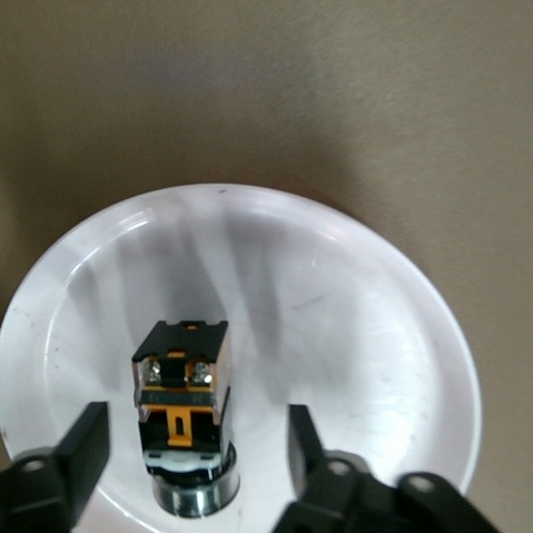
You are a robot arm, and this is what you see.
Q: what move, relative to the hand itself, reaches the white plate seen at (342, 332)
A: 5.4cm right, 3.5cm up and 0.5cm forward
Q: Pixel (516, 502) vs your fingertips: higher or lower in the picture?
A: lower
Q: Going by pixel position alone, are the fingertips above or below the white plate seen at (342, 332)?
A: below
